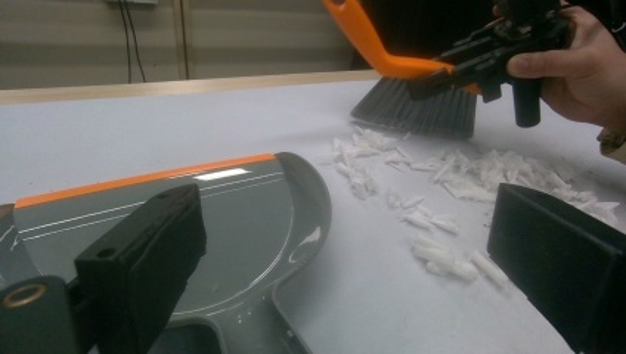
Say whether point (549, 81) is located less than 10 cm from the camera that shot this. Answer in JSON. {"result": false}
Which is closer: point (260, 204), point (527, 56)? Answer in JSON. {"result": "point (260, 204)"}
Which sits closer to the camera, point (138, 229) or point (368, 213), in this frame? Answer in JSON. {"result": "point (138, 229)"}
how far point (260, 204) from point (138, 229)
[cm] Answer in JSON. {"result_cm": 16.6}
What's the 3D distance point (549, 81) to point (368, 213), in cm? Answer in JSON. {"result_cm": 23.7}
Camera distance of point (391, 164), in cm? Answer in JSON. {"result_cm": 31.0}
